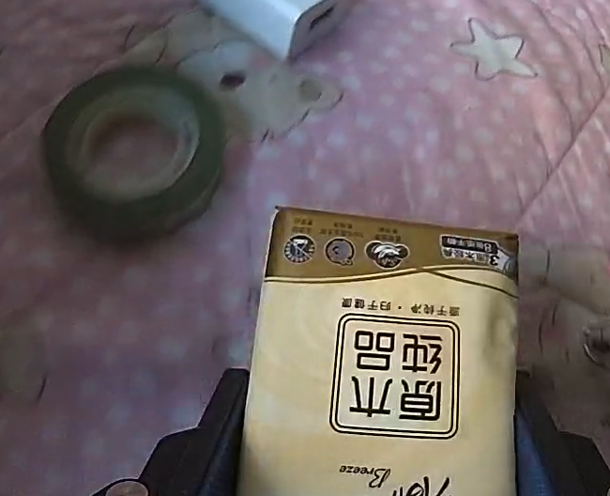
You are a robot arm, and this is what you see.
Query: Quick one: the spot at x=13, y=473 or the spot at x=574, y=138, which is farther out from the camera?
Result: the spot at x=574, y=138
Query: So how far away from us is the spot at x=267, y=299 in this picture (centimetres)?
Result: around 11 cm
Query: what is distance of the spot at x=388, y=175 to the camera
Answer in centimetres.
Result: around 16 cm
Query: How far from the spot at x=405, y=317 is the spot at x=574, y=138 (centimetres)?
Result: around 11 cm
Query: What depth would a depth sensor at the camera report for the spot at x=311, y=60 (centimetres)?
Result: around 17 cm
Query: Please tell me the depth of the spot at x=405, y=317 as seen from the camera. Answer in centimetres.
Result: around 11 cm
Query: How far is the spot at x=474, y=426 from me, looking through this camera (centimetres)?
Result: around 10 cm
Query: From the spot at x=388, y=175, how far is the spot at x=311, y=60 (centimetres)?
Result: around 4 cm
